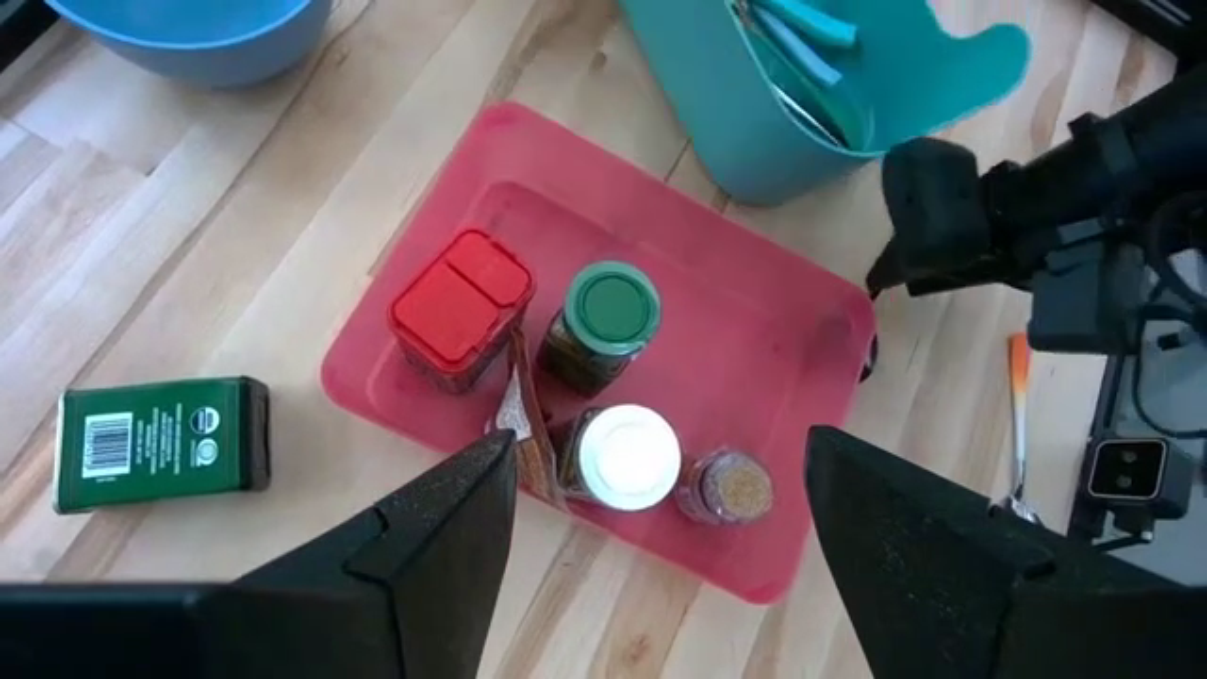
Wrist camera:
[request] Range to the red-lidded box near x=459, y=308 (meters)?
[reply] around 0.283m
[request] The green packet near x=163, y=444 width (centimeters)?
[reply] around 5.6cm
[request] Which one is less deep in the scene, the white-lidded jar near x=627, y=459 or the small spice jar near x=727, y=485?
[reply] the white-lidded jar
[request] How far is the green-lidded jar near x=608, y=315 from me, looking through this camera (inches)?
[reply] around 10.7in
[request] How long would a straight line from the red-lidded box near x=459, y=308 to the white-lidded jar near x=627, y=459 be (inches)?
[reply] around 4.1in
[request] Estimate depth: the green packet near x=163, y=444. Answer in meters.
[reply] around 0.291m
